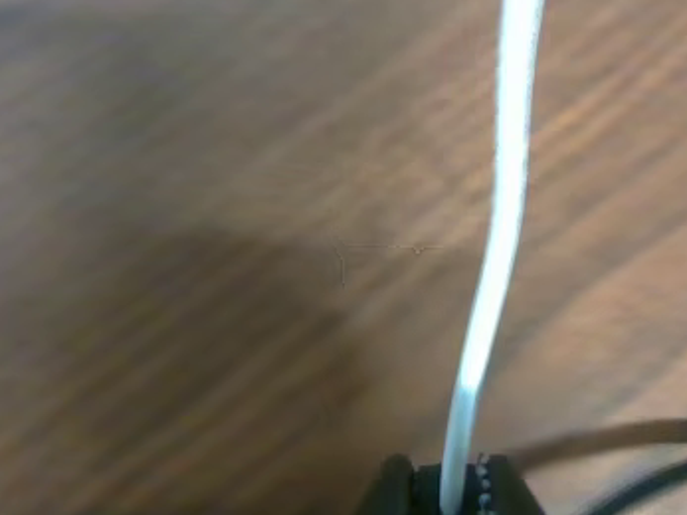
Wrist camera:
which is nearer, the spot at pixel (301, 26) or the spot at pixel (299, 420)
spot at pixel (299, 420)
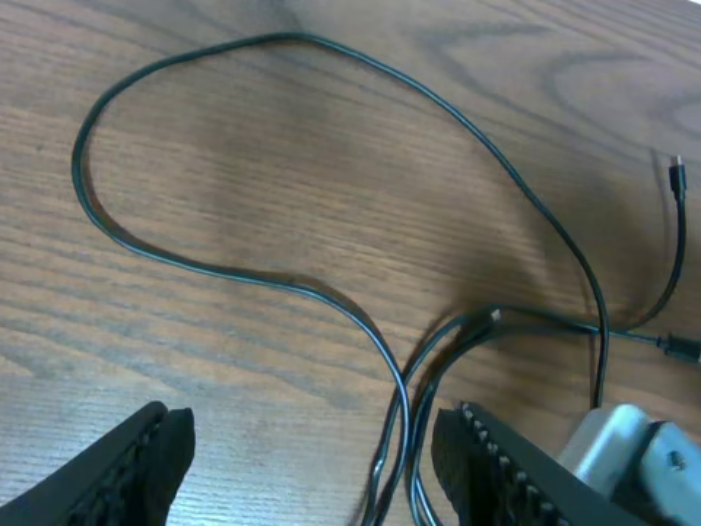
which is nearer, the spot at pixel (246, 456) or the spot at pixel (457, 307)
spot at pixel (246, 456)
